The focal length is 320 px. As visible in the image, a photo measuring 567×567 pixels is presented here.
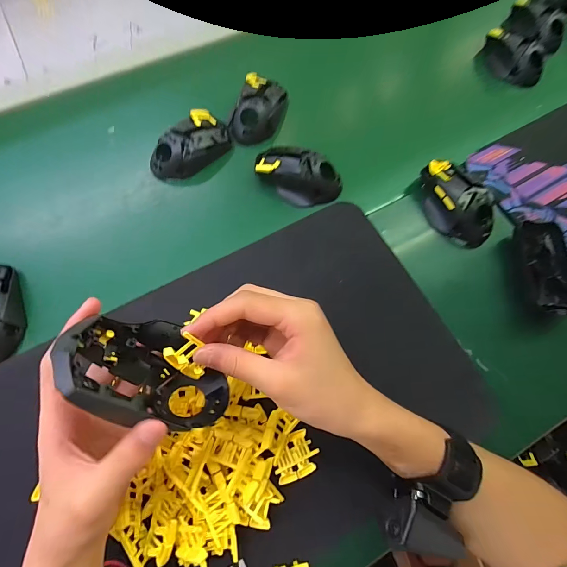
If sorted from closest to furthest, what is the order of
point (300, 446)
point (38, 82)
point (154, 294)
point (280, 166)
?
point (300, 446), point (154, 294), point (280, 166), point (38, 82)

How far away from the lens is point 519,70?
48.1cm

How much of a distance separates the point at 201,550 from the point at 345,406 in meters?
0.169

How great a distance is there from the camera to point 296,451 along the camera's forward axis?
0.983 feet

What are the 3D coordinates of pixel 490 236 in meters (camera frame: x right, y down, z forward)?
(0.254, -0.058, 0.387)

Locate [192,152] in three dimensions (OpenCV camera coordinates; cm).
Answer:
(-11.7, -17.0, 40.9)

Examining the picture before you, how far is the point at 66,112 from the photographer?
504 mm

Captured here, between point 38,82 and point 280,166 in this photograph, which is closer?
point 280,166

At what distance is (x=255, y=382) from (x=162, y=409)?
0.075 metres

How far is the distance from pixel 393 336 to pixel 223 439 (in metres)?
0.221

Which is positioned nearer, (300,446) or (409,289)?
(300,446)

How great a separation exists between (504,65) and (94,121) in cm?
67.0

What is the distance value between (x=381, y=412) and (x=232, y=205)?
0.499m

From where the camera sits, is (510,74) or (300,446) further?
(510,74)

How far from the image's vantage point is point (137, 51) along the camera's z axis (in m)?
0.553

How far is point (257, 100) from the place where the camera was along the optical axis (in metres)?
0.431

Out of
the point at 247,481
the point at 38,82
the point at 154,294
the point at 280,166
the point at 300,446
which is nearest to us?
the point at 247,481

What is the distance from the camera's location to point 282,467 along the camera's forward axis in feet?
0.967

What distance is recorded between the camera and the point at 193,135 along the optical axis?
40.9 cm

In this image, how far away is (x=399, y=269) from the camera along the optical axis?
0.371 m

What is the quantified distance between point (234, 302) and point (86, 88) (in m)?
0.495

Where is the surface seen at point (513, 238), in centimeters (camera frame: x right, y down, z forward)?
(27.6, -5.4, 37.8)

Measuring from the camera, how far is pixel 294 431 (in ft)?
1.001
